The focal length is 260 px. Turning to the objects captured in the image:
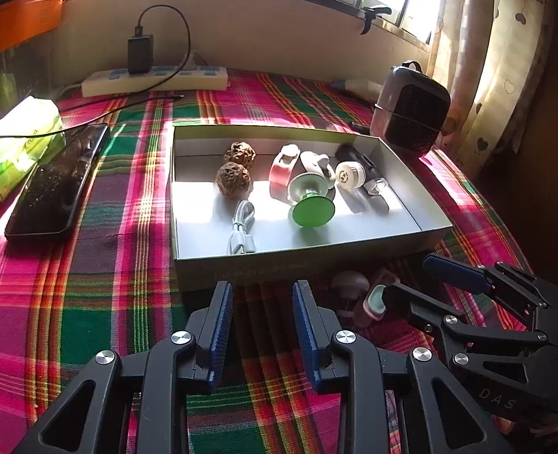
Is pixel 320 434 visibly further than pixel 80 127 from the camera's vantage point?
No

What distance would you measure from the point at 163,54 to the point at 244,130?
14.16 inches

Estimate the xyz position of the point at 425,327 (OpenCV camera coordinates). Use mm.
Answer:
(79, 53, 113)

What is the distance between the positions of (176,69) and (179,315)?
0.401m

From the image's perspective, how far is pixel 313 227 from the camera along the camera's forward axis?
20.5 cm

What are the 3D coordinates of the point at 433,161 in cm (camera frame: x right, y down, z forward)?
(28.9, -12.0, 40.5)

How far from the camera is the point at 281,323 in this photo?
152 millimetres

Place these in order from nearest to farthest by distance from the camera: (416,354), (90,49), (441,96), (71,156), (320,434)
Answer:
(416,354)
(320,434)
(71,156)
(441,96)
(90,49)

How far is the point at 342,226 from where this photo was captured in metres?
0.220

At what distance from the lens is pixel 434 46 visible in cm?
41.9

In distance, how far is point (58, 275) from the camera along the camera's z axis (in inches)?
4.94

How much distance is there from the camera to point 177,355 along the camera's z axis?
0.225 feet

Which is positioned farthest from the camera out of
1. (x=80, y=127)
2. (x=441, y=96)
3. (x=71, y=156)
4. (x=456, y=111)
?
(x=456, y=111)

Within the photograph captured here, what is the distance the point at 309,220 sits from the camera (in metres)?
0.200

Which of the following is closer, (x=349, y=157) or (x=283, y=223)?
(x=283, y=223)

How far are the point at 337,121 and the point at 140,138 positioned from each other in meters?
0.298

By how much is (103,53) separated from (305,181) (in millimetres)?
498

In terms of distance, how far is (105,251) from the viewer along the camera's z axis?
0.150 metres

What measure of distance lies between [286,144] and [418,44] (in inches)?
24.80

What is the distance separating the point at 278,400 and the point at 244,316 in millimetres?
55

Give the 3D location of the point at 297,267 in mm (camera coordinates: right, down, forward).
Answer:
(12, 25, 160)

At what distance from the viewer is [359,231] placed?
22.1cm
